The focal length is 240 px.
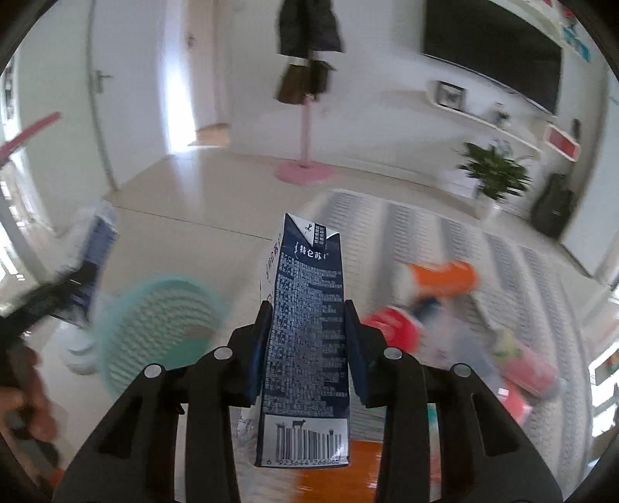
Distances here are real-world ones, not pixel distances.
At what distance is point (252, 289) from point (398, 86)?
1.495 metres

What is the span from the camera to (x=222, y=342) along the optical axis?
0.261m

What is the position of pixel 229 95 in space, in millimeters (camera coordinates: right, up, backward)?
(-606, 1174, -1455)

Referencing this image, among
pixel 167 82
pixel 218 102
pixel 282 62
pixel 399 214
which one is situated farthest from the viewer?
pixel 218 102

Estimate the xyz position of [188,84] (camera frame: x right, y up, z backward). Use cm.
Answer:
(-127.9, 176.1, -181.7)

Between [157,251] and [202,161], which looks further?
[202,161]

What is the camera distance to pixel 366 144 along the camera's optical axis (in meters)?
1.477

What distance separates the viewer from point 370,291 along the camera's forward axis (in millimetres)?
322

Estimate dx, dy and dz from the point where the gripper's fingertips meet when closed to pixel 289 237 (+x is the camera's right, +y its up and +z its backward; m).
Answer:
(-0.012, 0.044, -0.004)

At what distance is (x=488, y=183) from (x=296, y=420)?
1.494 meters

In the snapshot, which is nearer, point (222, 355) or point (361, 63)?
point (222, 355)

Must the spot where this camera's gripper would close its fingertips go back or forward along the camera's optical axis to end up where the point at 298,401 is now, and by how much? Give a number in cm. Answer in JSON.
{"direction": "back", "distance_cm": 5.2}

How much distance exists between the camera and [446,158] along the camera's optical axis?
1341mm

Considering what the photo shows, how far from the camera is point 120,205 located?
1232 millimetres

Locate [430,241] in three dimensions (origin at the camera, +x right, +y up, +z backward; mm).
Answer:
(228, 18, -409)

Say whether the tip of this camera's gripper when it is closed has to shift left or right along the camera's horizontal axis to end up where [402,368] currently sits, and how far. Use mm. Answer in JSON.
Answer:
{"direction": "right", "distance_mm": 30}

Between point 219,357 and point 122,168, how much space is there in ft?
6.861

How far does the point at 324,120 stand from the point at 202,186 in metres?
0.910

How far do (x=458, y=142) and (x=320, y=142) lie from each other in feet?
3.166

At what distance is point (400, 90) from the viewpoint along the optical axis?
1.162 m

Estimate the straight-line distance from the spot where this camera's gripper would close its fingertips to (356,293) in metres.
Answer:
0.200

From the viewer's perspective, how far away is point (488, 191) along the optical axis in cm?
110.0

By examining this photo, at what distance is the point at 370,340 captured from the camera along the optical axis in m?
0.087

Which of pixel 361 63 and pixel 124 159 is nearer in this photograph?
pixel 361 63

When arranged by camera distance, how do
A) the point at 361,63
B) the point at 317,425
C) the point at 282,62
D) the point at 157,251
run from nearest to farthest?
1. the point at 317,425
2. the point at 157,251
3. the point at 361,63
4. the point at 282,62

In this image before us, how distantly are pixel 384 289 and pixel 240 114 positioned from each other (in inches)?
69.13

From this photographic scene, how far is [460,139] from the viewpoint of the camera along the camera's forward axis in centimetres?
122.0
